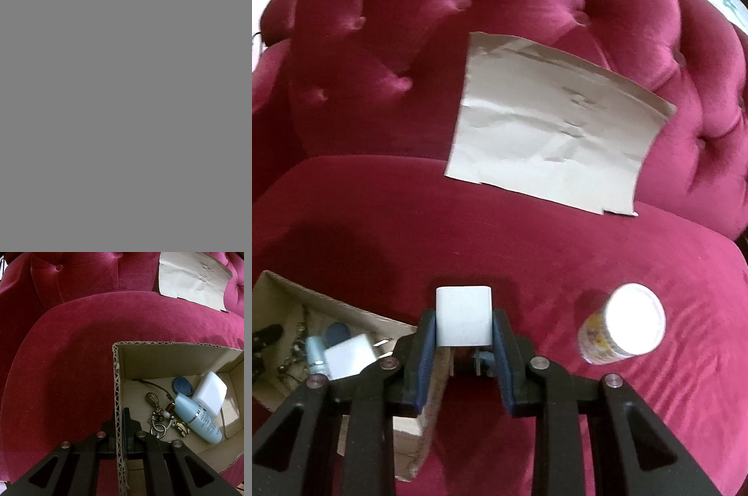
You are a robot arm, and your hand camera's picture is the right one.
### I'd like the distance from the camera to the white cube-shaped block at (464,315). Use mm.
around 114 mm

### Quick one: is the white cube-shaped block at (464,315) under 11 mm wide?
no

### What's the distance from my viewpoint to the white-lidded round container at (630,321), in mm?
around 162 mm

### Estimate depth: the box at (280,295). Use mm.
around 225 mm

